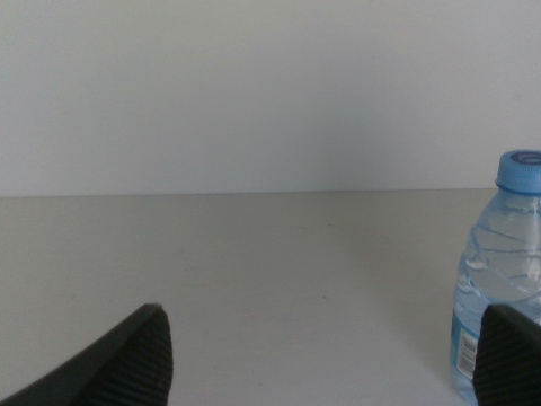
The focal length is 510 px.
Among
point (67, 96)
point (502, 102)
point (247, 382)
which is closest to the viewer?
point (247, 382)

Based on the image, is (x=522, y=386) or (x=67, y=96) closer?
(x=522, y=386)

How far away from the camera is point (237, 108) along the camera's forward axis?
595 millimetres

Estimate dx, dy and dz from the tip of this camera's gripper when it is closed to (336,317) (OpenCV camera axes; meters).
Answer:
(0.039, 0.059, 0.283)

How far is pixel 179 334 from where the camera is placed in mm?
396

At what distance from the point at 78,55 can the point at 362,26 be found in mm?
318

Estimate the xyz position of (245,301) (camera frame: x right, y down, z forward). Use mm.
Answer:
(-21, 82, 428)

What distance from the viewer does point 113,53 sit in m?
0.582

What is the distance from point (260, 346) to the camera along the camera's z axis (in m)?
0.377

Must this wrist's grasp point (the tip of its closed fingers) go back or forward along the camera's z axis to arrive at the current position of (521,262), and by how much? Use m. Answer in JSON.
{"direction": "forward", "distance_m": 0.144}

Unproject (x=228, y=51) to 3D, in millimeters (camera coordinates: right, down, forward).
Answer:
(-46, -167, 566)

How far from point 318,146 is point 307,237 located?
135 mm

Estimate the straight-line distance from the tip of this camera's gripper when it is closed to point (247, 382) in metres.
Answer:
0.246

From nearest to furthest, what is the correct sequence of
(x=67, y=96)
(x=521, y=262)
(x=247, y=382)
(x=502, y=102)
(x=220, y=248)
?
1. (x=521, y=262)
2. (x=247, y=382)
3. (x=220, y=248)
4. (x=502, y=102)
5. (x=67, y=96)

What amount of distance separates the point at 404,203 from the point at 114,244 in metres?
0.320

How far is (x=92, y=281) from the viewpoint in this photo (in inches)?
18.56

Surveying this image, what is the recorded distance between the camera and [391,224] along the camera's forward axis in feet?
1.753

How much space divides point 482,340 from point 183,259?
40.7 centimetres

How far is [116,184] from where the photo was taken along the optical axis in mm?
659

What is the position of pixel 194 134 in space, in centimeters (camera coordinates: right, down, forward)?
(-9.1, -8.2, 61.6)

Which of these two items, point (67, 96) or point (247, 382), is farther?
point (67, 96)

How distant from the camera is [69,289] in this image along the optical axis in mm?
462

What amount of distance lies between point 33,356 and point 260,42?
1.220 feet

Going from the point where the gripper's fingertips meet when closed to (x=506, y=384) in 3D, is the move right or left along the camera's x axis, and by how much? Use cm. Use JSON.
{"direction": "right", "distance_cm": 3.4}

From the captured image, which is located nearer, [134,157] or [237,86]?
[237,86]

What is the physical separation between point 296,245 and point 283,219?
59 millimetres

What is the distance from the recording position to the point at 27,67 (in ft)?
1.976
